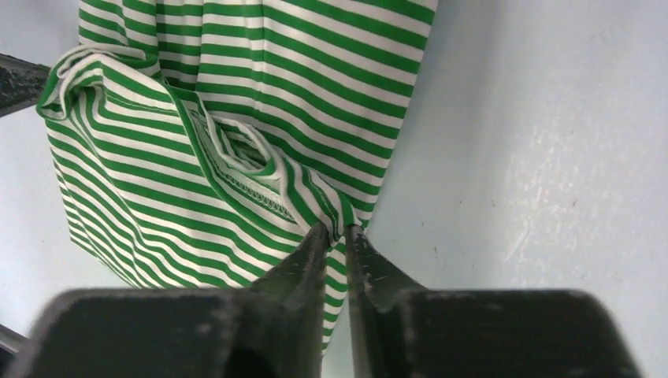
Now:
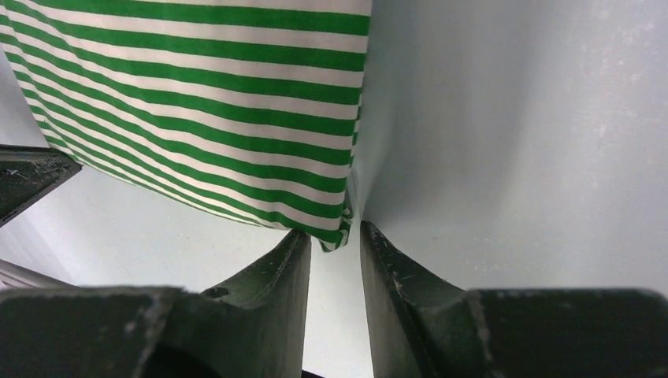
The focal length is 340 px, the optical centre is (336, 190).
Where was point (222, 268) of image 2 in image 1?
hidden
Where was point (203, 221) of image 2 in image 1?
hidden
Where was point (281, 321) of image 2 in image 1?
on the gripper
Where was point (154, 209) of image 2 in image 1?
hidden
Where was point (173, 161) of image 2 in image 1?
hidden
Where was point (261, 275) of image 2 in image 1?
on the gripper
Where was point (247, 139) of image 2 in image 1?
hidden
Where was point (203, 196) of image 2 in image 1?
hidden
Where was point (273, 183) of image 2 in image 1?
hidden
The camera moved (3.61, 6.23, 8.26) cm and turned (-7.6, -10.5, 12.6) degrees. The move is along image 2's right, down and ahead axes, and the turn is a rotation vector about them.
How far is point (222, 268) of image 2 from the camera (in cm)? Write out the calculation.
Same point in image 1: hidden, so can't triangulate
Depth by eye: about 22.5 cm
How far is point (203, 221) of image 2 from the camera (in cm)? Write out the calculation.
Same point in image 1: hidden, so can't triangulate
Depth by eye: about 20.7 cm
